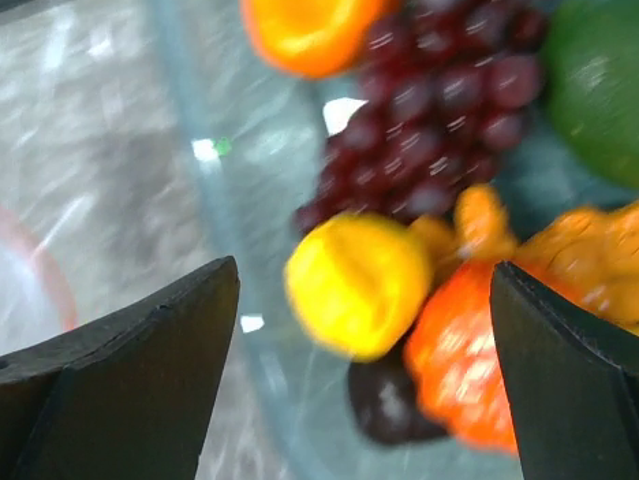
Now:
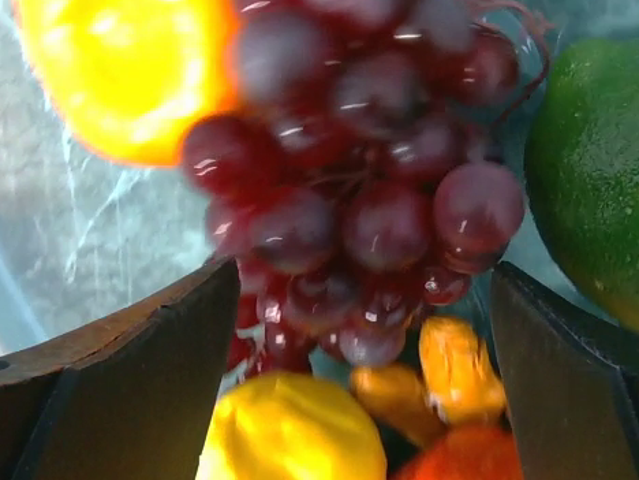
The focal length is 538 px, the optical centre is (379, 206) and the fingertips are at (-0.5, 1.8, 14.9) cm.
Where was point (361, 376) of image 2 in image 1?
[418, 222]
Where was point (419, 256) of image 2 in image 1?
[477, 104]
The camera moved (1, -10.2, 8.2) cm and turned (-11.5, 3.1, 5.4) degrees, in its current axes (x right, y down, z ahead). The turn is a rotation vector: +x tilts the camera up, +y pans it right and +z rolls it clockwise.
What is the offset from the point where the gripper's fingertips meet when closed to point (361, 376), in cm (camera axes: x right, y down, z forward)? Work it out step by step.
In image 1: (418, 222)
Lens distortion: small
Without the rotation = (418, 222) rotated by (11.5, -3.1, -5.4) degrees = (385, 111)
Shift in y = 111 − 376 = -265 px
Pixels from centre = 111 − 206 = -95 px
Depth = (focal length × move down − pixels from centre × move ahead) / shift = (538 × (-10.2) − (-95) × 8.2) / (-265) = (-5487.6 − (-779)) / (-265) = -4708.6 / (-265) = 17.8 cm
Right of the camera = (x − centre x) × depth / focal length = (361 − 379) × 17.8 / 538 = -0.6 cm
Down from the camera = (y − centre y) × depth / focal length = (376 − 206) × 17.8 / 538 = 5.6 cm
Offset = (right, down, depth) − fingertips = (-0.6, 5.6, 17.8) − (-0.5, 1.8, 14.9) = (-0.1, 3.8, 2.9) cm
Between the fingers? no
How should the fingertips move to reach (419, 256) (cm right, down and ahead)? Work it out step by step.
In image 1: (477, 104)
Lens distortion: small
Without the rotation = (477, 104) rotated by (11.5, -3.1, -5.4) degrees = (436, -21)
Shift in y = -21 − 256 = -277 px
Pixels from centre = -21 − 206 = -227 px
Depth = (focal length × move down − pixels from centre × move ahead) / shift = (538 × (-10.2) − (-227) × 8.2) / (-277) = (-5487.6 − (-1861.4)) / (-277) = -3626.2 / (-277) = 13.1 cm
Right of the camera = (x − centre x) × depth / focal length = (419 − 379) × 13.1 / 538 = 1.0 cm
Down from the camera = (y − centre y) × depth / focal length = (256 − 206) × 13.1 / 538 = 1.2 cm
Offset = (right, down, depth) − fingertips = (1.0, 1.2, 13.1) − (-0.5, 1.8, 14.9) = (1.5, -0.6, -1.8) cm
Between the fingers? maybe
